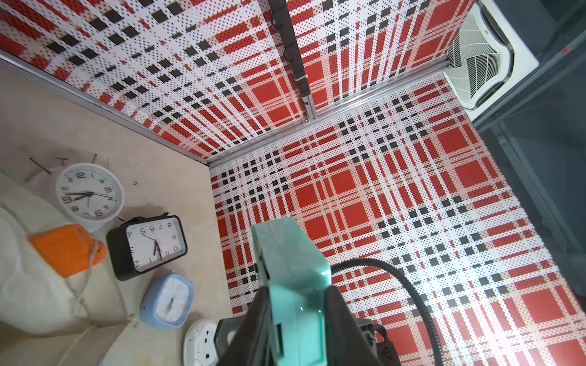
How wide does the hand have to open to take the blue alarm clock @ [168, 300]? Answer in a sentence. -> The blue alarm clock @ [168, 300] is approximately 10 cm in width.
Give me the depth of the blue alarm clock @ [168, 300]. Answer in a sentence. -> The camera sees the blue alarm clock @ [168, 300] at a depth of 43 cm.
